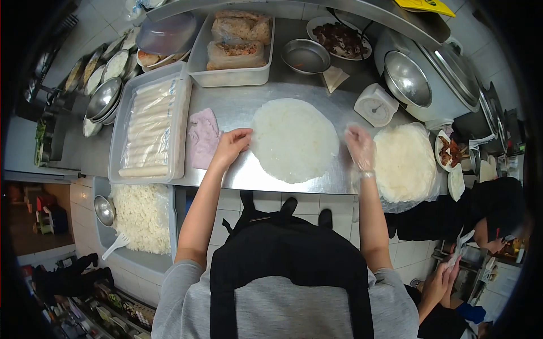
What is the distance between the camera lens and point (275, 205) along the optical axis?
126.5 centimetres

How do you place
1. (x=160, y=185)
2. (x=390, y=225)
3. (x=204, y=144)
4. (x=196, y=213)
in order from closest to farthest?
(x=196, y=213) < (x=204, y=144) < (x=160, y=185) < (x=390, y=225)

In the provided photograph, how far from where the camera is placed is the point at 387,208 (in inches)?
17.87

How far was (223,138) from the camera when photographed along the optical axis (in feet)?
1.26

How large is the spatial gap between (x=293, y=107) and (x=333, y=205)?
3.191 feet

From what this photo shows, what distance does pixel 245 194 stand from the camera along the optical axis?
1243 mm

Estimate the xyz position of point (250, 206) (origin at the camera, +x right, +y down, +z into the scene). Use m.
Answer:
(-0.148, 0.208, 1.181)

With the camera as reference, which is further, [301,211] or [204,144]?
[301,211]

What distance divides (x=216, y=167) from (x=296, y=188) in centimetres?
21.1

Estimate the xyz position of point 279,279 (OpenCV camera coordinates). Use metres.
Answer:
(0.009, 0.133, 0.196)

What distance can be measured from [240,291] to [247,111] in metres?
0.44

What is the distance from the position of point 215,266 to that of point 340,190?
37.2 cm

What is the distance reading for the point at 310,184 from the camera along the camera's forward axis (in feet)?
1.49

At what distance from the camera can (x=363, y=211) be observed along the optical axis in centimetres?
36.6

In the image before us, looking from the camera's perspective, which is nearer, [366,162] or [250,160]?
[366,162]

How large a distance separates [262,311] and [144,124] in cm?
55.7

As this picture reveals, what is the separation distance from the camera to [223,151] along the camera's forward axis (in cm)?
37.3

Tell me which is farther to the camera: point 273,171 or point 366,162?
point 273,171

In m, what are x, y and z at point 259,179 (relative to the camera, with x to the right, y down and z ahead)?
(-0.032, 0.009, 0.452)

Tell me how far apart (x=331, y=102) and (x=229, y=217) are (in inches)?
43.21

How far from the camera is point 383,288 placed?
0.551 ft

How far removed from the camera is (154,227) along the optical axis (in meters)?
0.63

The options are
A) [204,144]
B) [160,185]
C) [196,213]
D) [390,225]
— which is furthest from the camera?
[390,225]
